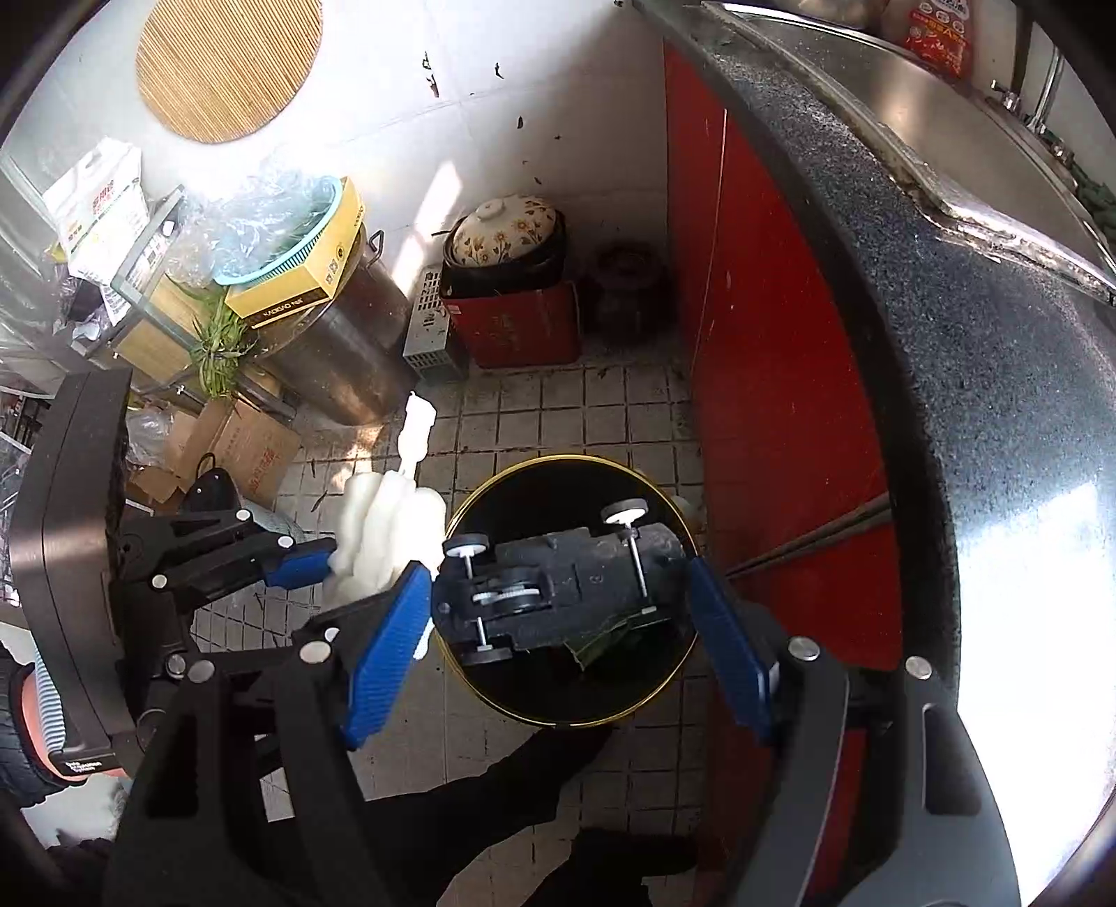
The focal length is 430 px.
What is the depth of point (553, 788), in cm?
58.8
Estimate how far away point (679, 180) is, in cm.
63.0
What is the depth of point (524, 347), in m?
0.942
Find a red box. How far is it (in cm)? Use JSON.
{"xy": [517, 328], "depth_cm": 87.8}
